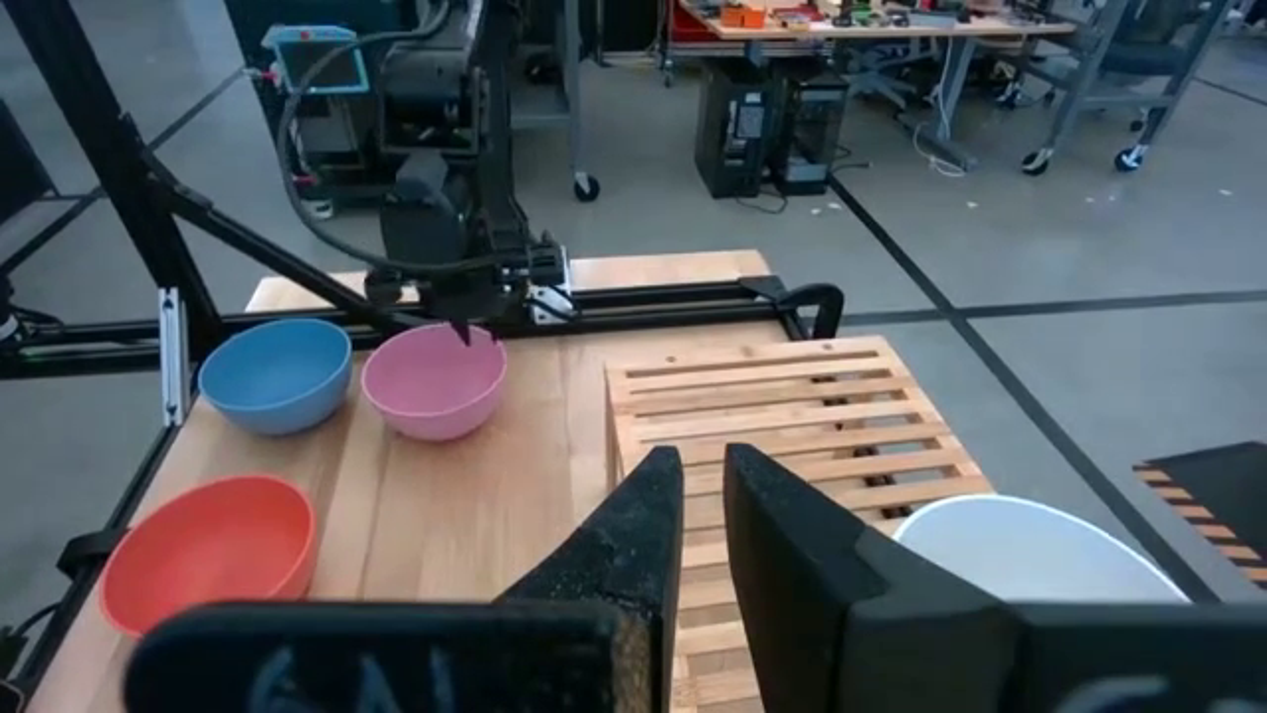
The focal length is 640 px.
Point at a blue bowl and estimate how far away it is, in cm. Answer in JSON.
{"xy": [274, 377], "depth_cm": 73.2}
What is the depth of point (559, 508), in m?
0.63
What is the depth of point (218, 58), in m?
4.90
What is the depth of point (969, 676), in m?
0.04
